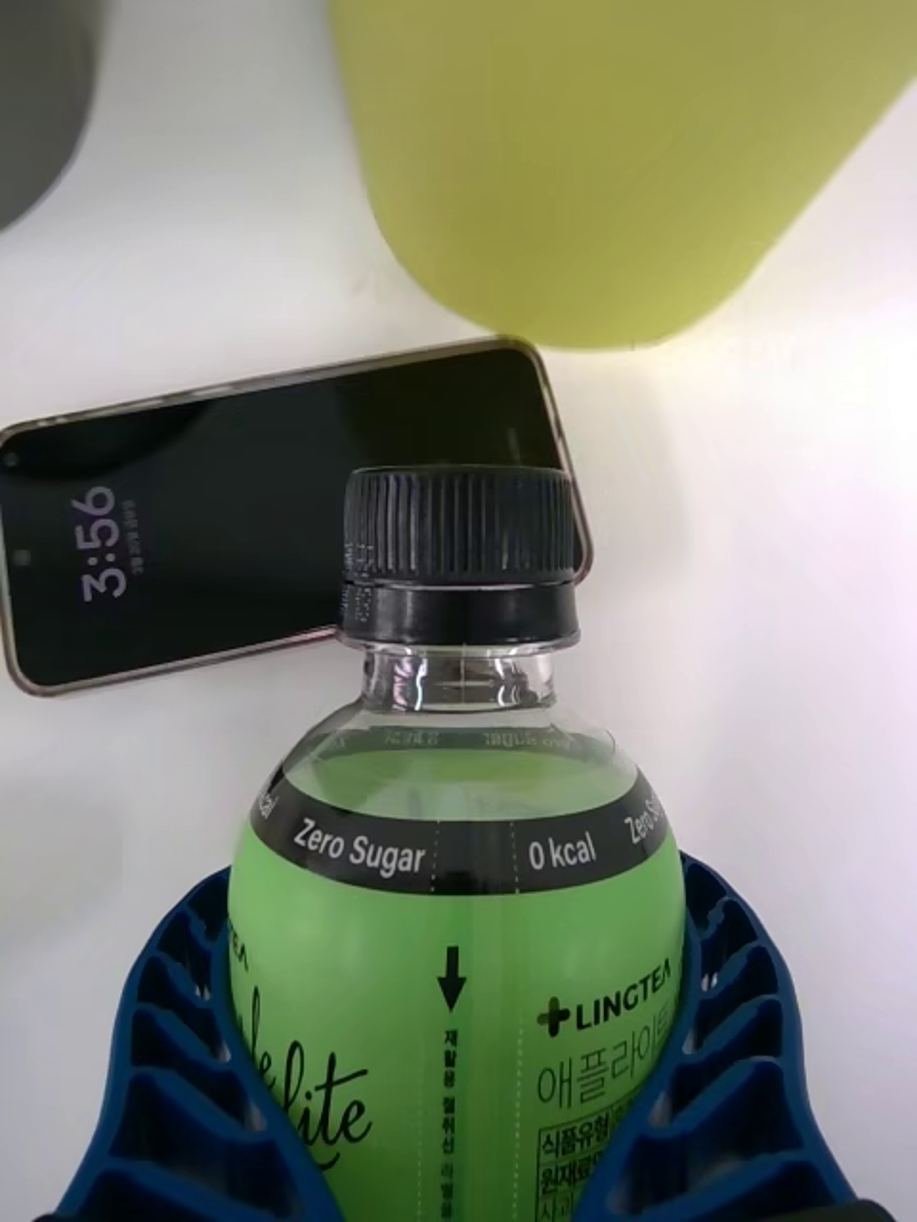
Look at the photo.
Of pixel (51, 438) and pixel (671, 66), pixel (671, 66) is higher.
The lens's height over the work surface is 23.9 cm.
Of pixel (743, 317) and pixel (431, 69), pixel (431, 69) is higher.
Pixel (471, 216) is 5.5 cm above the work surface.
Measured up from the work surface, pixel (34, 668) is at 3.8 cm.
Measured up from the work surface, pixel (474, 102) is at 9.6 cm.
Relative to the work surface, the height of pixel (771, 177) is 8.1 cm.
